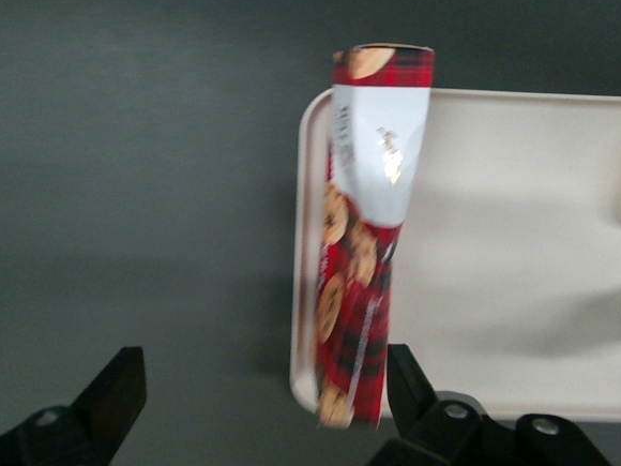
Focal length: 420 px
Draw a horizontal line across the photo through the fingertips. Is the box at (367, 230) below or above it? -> Above.
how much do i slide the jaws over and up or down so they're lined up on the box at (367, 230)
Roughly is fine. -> 0.06 m right; 0.03 m up.
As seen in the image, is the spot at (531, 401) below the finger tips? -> Yes.
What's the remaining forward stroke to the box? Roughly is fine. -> Roughly 0.08 m.
